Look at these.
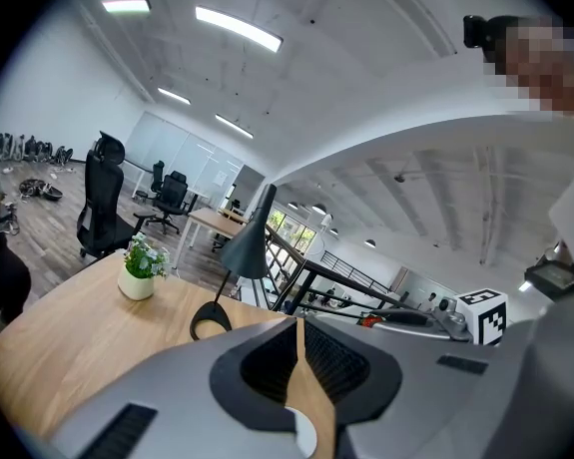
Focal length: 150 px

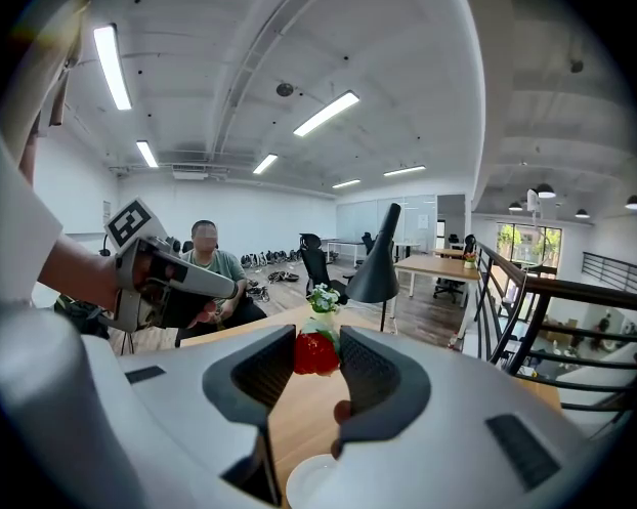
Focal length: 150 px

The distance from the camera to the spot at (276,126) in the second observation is 2.8 metres.
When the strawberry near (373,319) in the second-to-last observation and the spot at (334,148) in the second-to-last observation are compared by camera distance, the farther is the spot at (334,148) in the second-to-last observation.
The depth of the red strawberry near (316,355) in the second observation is 0.1 metres.
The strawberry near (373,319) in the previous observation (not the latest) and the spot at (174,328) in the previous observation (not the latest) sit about 0.5 metres from each other.
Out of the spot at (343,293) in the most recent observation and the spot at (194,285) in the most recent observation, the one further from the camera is the spot at (343,293) in the most recent observation.
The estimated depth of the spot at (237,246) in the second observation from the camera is 4.5 metres.
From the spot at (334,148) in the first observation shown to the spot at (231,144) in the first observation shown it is 4.2 metres.
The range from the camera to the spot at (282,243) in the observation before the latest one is 1.7 metres.
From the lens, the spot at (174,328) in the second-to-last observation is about 0.3 metres away.
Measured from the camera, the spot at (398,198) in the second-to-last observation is 3.3 metres away.
